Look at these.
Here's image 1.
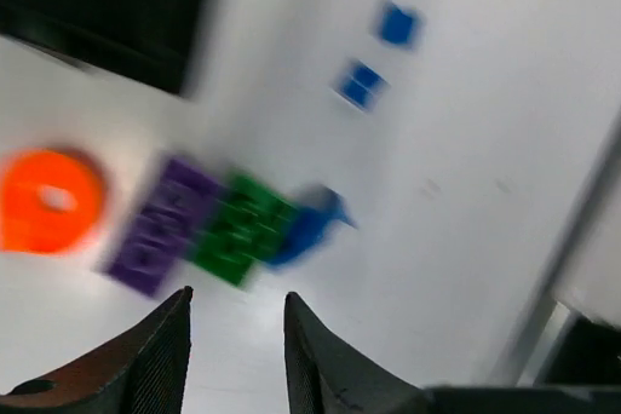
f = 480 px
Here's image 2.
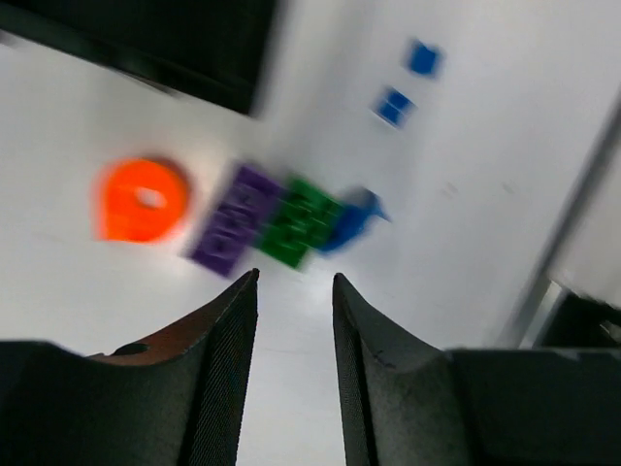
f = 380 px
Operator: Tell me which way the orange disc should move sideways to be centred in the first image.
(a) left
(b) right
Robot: b
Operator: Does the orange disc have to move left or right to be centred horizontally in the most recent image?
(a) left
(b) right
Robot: b
